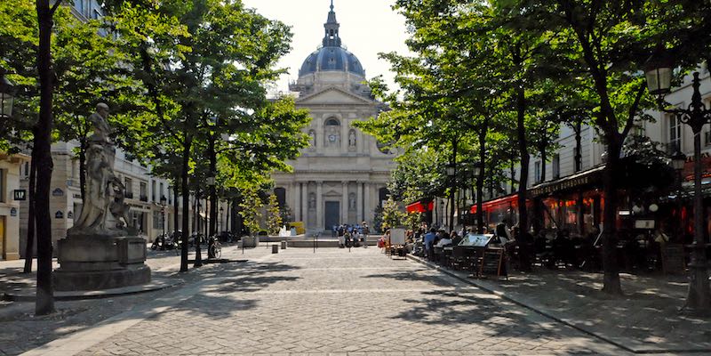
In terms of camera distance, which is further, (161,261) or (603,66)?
(161,261)

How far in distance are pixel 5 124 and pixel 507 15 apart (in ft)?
48.0

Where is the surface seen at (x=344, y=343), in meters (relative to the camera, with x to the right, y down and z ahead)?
(-0.14, 2.06, 8.00)

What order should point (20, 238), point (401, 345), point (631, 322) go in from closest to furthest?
1. point (401, 345)
2. point (631, 322)
3. point (20, 238)

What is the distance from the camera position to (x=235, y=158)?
2880cm

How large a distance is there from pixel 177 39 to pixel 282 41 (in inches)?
256

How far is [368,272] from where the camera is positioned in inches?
800

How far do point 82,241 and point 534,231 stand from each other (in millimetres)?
18018

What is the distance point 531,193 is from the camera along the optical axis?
25078 millimetres

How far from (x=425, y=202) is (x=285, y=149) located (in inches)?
724

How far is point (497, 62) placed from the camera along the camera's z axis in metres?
18.4

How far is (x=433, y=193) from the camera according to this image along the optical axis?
142 feet

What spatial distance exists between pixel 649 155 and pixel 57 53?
18.7 metres

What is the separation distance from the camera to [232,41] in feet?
77.4

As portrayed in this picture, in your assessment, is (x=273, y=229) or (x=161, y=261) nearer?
(x=161, y=261)

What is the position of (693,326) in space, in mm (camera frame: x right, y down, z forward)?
(4675, 2046, 8859)

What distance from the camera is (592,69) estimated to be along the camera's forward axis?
41.3ft

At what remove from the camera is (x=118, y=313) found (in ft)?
36.5

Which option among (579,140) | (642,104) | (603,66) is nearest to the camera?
(603,66)

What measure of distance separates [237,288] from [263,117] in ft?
40.9

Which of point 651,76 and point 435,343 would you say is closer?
point 435,343

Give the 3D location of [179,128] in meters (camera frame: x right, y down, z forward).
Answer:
(-5.63, -1.58, 20.56)

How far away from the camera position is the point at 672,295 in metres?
12.4
